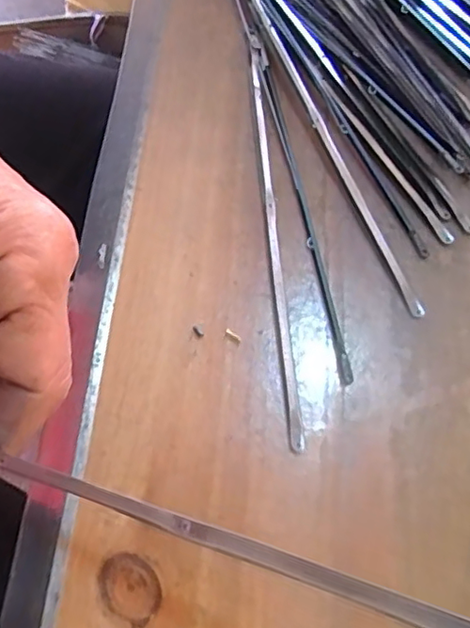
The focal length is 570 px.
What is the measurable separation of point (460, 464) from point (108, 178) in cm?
17.2

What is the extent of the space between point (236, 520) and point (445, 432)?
7.8 cm

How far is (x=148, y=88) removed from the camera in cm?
25.1

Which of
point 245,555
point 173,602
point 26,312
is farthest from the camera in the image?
point 173,602

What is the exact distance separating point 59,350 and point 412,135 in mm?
174

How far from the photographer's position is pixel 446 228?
0.234 metres

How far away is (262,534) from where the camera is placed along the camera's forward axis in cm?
19.9

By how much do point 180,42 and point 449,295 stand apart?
16.8 centimetres

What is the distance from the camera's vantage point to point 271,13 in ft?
0.843

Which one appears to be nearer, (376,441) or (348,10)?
(376,441)

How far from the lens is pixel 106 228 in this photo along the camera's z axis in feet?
0.751

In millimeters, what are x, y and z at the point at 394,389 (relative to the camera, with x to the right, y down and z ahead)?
(58, 26, 216)

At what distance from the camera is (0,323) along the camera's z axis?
0.529 feet

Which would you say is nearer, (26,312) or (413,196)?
(26,312)

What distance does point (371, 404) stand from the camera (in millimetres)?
213

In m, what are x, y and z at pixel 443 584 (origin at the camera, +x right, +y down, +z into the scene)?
(0.066, 0.083, 0.199)

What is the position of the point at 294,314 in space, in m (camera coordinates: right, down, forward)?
(0.023, -0.001, 0.222)

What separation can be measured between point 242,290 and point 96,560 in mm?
102

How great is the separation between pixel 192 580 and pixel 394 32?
0.244m

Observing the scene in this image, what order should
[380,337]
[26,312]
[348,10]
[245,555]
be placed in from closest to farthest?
[245,555], [26,312], [380,337], [348,10]

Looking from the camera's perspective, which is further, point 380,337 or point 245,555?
point 380,337

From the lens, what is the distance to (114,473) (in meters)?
0.203

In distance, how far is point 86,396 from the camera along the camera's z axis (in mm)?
210
